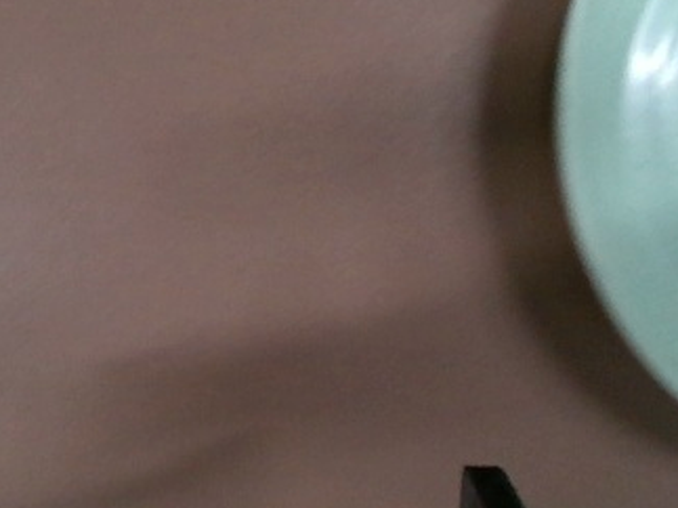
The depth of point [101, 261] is 8.6 in.
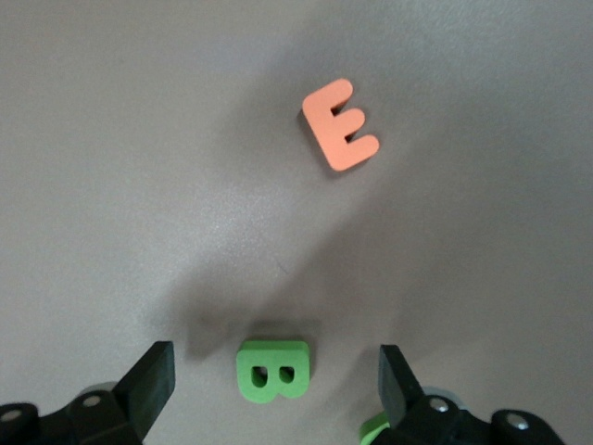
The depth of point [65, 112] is 5.9 in.
